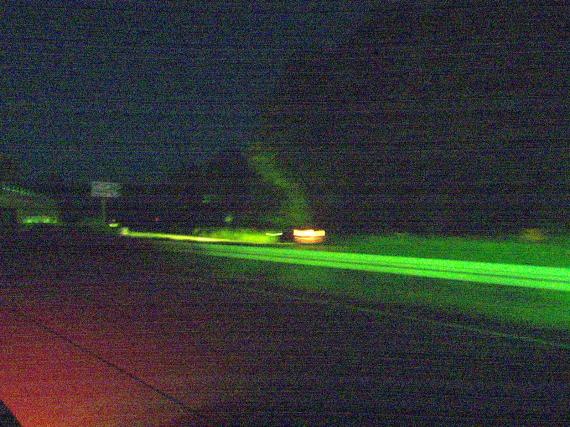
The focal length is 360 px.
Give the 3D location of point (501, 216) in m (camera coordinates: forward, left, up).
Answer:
(24.67, -14.42, -0.16)

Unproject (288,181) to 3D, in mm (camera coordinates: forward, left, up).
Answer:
(33195, -307, 2884)

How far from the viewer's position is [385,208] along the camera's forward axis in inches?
1088

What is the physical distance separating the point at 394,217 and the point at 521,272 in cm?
2208

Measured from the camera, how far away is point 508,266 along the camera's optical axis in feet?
18.0

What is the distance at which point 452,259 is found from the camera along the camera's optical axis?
5.86 meters

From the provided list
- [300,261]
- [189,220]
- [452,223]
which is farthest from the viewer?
[189,220]

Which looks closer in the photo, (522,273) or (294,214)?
(522,273)

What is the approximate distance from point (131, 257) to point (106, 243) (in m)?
2.51

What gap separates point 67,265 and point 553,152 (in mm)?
24968

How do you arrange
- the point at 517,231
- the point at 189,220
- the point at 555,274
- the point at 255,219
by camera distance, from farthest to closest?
the point at 189,220, the point at 255,219, the point at 517,231, the point at 555,274

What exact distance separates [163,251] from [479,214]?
2158 centimetres

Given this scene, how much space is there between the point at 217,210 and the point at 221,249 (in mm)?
51449

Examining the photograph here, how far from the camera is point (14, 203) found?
64582mm

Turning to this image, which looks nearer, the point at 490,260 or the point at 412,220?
the point at 490,260

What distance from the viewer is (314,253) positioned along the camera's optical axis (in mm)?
7567

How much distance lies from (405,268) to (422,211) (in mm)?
23044

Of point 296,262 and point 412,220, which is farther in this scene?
point 412,220

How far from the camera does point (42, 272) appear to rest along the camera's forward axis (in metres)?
9.26

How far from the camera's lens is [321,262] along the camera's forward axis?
742 centimetres

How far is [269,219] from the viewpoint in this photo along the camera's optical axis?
40986 millimetres

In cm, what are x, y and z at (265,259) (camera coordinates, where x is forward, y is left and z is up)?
(888, 50, -112)

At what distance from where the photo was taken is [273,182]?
40.0 m
